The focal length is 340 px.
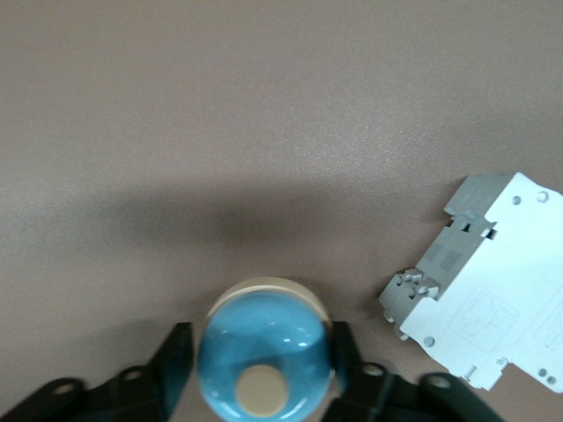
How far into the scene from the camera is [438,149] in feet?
0.506

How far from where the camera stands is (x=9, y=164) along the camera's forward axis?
0.528ft

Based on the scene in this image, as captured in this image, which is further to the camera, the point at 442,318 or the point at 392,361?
the point at 392,361

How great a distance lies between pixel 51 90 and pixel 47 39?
23 millimetres

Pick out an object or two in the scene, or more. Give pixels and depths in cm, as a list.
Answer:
- blue bell (264,356): 12.7 cm

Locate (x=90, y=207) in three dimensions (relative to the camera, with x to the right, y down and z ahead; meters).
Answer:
(-0.092, -0.003, 0.162)

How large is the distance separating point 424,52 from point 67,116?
167 millimetres

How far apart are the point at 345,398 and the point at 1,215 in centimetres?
17.6

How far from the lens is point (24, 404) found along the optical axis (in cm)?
9.7

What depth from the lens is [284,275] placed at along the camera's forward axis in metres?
0.162

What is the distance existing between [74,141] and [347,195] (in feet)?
0.428

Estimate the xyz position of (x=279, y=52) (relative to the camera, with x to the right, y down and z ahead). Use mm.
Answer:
(-2, -72, 153)

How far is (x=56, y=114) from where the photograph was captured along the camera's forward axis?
0.520 feet

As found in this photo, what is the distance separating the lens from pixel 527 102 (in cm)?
15.1

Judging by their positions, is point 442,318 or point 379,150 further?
point 379,150

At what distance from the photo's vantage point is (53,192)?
0.530 ft

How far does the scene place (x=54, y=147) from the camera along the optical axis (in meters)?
0.160
